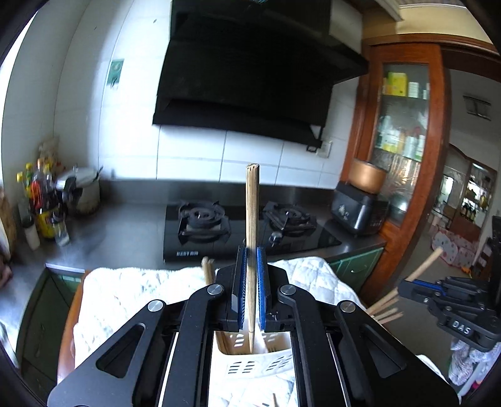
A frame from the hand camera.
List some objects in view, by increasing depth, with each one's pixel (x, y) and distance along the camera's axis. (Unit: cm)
- black gas stove: [194, 230]; 70.1 cm
- black range hood: [270, 68]; 74.6 cm
- copper pot: [365, 176]; 85.3 cm
- black kitchen appliance: [360, 212]; 85.8 cm

